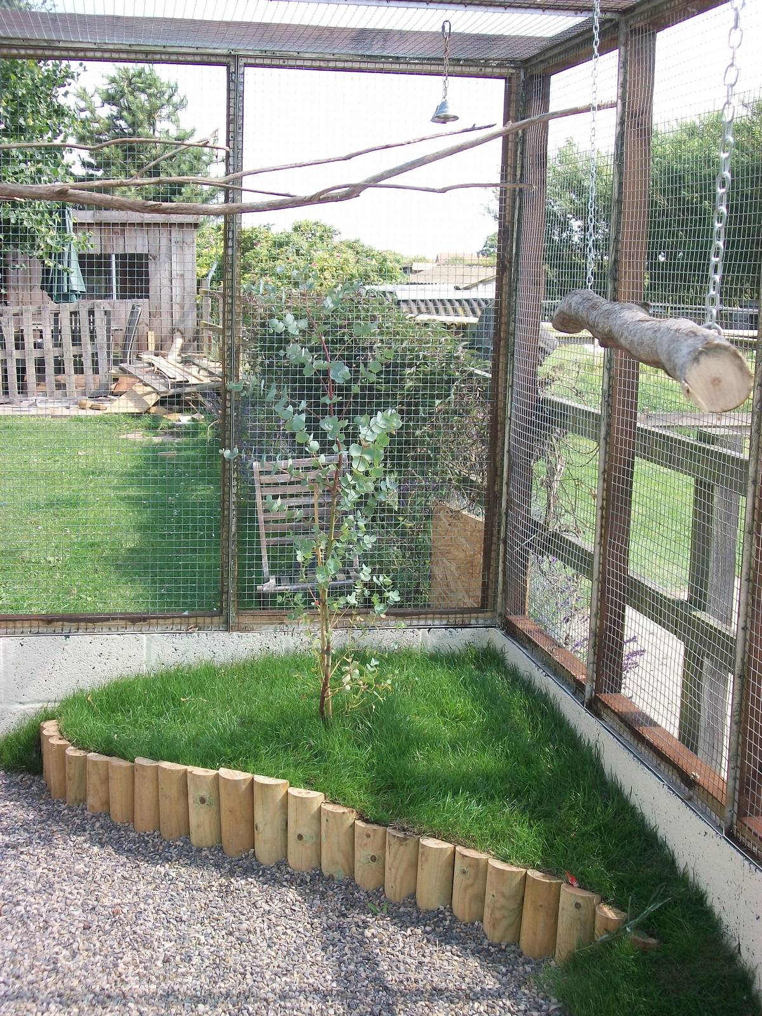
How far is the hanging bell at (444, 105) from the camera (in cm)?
399.3
